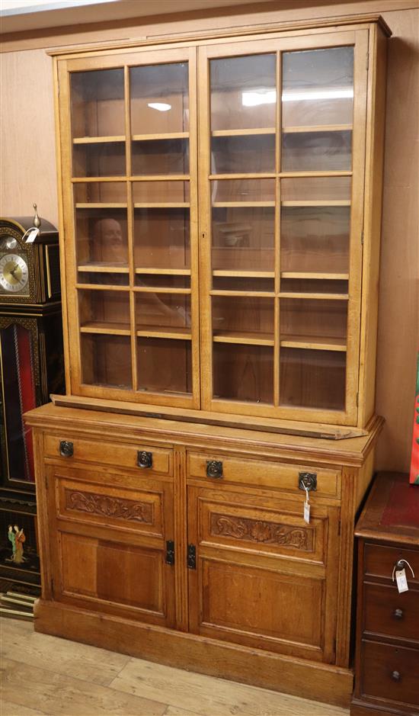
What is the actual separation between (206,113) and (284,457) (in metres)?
1.17

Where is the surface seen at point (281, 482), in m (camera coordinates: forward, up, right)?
(2.44, -0.41, 0.24)

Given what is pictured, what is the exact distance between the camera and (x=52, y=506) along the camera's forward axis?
2836 millimetres

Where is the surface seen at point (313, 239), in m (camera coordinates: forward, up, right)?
(2.42, 0.39, 0.34)

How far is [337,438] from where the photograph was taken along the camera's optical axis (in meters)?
2.41

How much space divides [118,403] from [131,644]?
2.99 ft

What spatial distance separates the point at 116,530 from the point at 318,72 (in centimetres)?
174

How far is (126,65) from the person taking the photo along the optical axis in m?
2.54

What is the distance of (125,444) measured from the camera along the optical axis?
2658mm

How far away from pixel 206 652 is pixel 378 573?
74 cm

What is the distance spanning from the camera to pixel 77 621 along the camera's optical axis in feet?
9.34

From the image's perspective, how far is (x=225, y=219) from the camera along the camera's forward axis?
252cm

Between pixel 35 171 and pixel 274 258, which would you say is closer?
pixel 274 258

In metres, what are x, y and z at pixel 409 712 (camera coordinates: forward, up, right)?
(2.32, -1.12, 0.63)

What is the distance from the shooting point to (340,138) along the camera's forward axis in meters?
2.32

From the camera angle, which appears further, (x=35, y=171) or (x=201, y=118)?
(x=35, y=171)

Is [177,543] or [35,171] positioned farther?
[35,171]

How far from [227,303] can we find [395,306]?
0.60m

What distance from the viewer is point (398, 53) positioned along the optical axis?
2.47 meters

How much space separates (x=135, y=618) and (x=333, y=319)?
135cm

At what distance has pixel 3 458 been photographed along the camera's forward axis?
3062 mm
